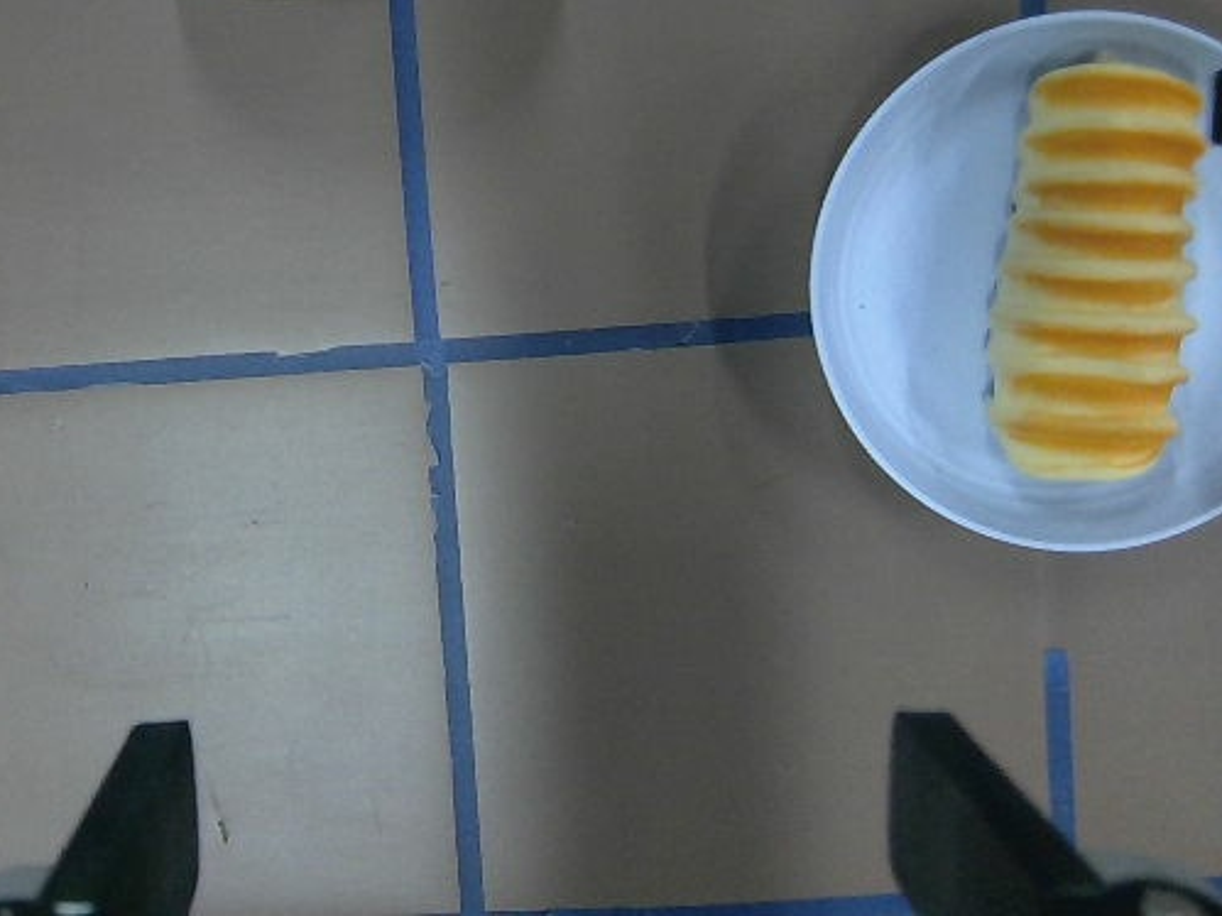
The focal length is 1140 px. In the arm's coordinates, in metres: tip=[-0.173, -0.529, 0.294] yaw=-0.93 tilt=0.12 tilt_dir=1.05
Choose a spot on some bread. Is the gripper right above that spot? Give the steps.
Bread: at (1090, 322)
Spot straight below the gripper: (519, 468)
Error right in the image ≈ 0.203 m
Error up in the image ≈ 0.056 m
Image right, in the arm's axes = (cos(yaw), sin(yaw)) = (cos(-0.93), sin(-0.93)) = (0.598, -0.802)
Image up, in the arm's axes = (-sin(yaw), cos(yaw)) = (0.802, 0.598)
Move = error right × image right + error up × image up = 0.203 × (0.598, -0.802) + 0.056 × (0.802, 0.598) = (0.166, -0.129) m
New position = tip + move = (-0.173, -0.529) + (0.166, -0.129) = (-0.007, -0.658) m
Length of the move = √(0.166² + (-0.129)²) = 0.210 m
Lined up (within 0.02 m)? 0.210 ≥ 0.02, so no
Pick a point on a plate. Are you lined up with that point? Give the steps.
Plate: at (912, 229)
Spot straight below the gripper: (519, 468)
Error right in the image ≈ 0.155 m
Error up in the image ≈ 0.093 m
Image right, in the arm's axes = (cos(yaw), sin(yaw)) = (cos(-0.93), sin(-0.93)) = (0.598, -0.802)
Image up, in the arm's axes = (-sin(yaw), cos(yaw)) = (0.802, 0.598)
Move = error right × image right + error up × image up = 0.155 × (0.598, -0.802) + 0.093 × (0.802, 0.598) = (0.167, -0.069) m
New position = tip + move = (-0.173, -0.529) + (0.167, -0.069) = (-0.006, -0.598) m
Length of the move = √(0.167² + (-0.069)²) = 0.181 m
Lined up (within 0.02 m)? 0.181 ≥ 0.02, so no
